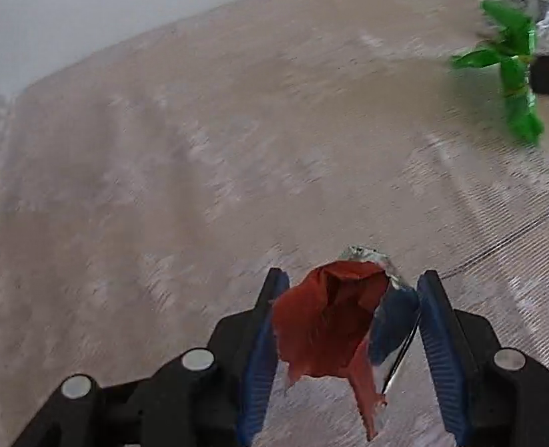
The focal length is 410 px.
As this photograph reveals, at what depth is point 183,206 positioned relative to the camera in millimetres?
225

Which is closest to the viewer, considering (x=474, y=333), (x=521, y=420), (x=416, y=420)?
(x=521, y=420)

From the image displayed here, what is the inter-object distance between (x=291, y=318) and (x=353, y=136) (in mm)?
158

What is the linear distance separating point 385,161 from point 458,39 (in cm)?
14.3

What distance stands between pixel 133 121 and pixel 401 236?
191mm

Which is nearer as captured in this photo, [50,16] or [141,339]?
[141,339]

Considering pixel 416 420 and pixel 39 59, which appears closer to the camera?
pixel 416 420

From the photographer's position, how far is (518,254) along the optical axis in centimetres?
18.6

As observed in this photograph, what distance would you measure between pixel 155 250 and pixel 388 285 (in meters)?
0.144

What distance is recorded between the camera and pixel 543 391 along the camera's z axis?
0.194ft

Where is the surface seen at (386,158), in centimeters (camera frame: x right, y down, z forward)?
(6.3, -3.7, 22.4)

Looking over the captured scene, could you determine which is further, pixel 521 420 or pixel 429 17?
pixel 429 17

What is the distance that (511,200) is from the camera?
0.656ft

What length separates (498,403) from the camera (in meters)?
0.064

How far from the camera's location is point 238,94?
10.50 inches

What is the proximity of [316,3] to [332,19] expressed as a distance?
0.100 feet

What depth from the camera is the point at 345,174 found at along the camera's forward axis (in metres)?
0.223

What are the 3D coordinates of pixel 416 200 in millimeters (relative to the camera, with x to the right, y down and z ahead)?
(75, -12, 209)

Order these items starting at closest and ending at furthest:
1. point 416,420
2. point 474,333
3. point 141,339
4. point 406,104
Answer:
point 474,333 → point 416,420 → point 141,339 → point 406,104

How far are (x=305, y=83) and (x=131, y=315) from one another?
7.10 inches

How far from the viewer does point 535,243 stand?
0.187 metres

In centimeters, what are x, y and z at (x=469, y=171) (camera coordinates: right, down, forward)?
(11.0, -2.9, 21.3)

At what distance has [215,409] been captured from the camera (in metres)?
0.072
